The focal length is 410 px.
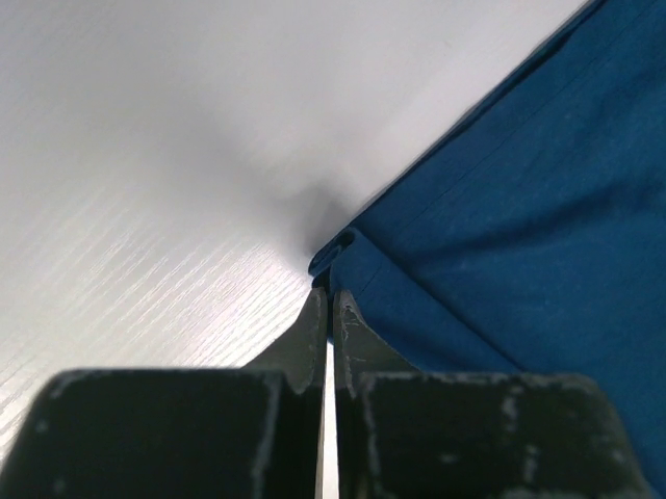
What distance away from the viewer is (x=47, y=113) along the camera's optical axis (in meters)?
0.14

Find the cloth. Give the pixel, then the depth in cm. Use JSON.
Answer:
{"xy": [520, 208], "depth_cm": 20.6}

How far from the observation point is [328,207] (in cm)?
18.3

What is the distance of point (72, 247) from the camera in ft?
0.51

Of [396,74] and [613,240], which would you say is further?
[613,240]

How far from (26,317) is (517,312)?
23.7cm

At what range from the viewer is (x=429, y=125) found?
18.7 centimetres

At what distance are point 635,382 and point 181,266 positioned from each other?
1.024 feet

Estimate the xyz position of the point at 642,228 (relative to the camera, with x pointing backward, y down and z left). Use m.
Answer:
(-0.236, -0.012, -0.186)

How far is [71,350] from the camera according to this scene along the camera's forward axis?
0.17 meters

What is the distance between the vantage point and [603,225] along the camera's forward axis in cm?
22.6

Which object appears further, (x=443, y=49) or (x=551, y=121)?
(x=551, y=121)

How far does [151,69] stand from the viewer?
0.484 ft

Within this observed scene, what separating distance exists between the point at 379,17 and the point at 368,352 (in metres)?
0.14

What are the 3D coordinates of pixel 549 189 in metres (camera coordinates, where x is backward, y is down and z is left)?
(-0.209, -0.031, -0.115)

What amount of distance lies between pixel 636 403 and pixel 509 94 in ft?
0.82

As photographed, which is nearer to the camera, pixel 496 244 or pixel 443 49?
pixel 443 49

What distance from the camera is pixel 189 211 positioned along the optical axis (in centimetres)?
16.6
